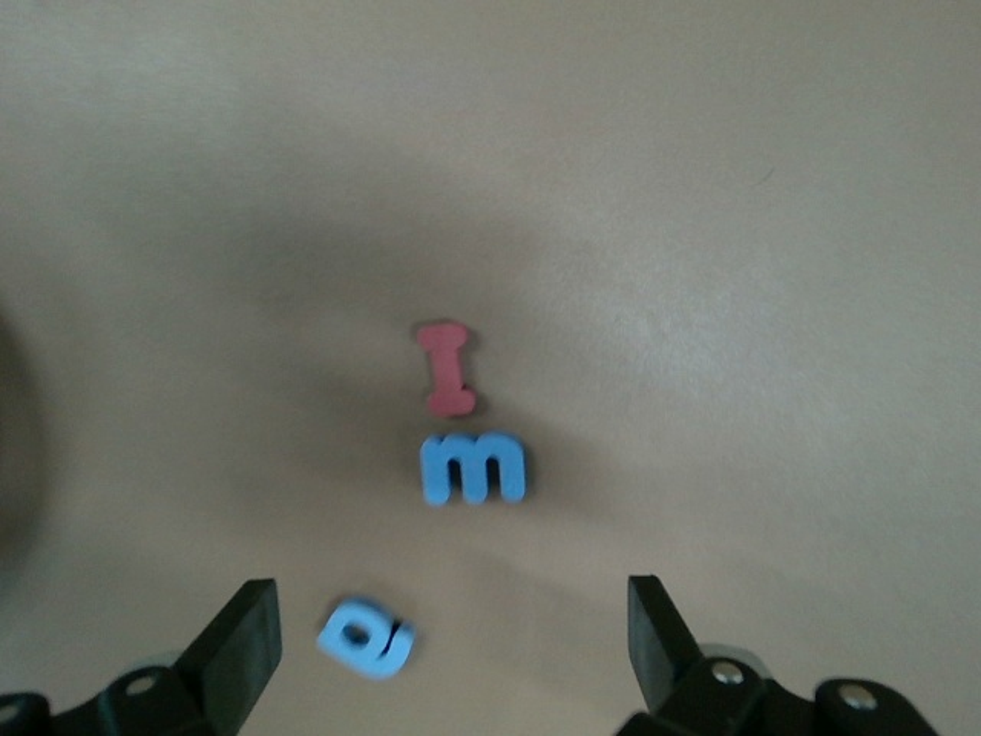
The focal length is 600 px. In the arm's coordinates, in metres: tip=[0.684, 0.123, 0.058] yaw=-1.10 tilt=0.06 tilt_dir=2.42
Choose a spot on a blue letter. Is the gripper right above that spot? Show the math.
Blue letter: at (495, 445)
Spot straight below the gripper: (473, 507)
Gap right in the picture ≈ 0.010 m
Gap up in the picture ≈ 0.028 m
Picture right, in the arm's axes = (cos(yaw), sin(yaw)) = (cos(-1.10), sin(-1.10)) = (0.454, -0.891)
Picture up, in the arm's axes = (-sin(yaw), cos(yaw)) = (0.891, 0.454)
Move = gap right × picture right + gap up × picture up = 0.010 × (0.454, -0.891) + 0.028 × (0.891, 0.454) = (0.029, 0.004) m
Goal = tip + move = (0.684, 0.123) + (0.029, 0.004) = (0.713, 0.127) m
Distance to move = √(0.029² + 0.004²) = 0.029 m
Lined up (within 0.02 m)? 0.029 ≥ 0.02, so no
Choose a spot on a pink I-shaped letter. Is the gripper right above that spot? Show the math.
Pink I-shaped letter: at (451, 399)
Spot straight below the gripper: (473, 507)
Gap right in the picture ≈ -0.006 m
Gap up in the picture ≈ 0.043 m
Picture right, in the arm's axes = (cos(yaw), sin(yaw)) = (cos(-1.10), sin(-1.10)) = (0.454, -0.891)
Picture up, in the arm's axes = (-sin(yaw), cos(yaw)) = (0.891, 0.454)
Move = gap right × picture right + gap up × picture up = -0.006 × (0.454, -0.891) + 0.043 × (0.891, 0.454) = (0.036, 0.025) m
Goal = tip + move = (0.684, 0.123) + (0.036, 0.025) = (0.720, 0.148) m
Distance to move = √(0.036² + 0.025²) = 0.044 m
Lined up (within 0.02 m)? 0.044 ≥ 0.02, so no
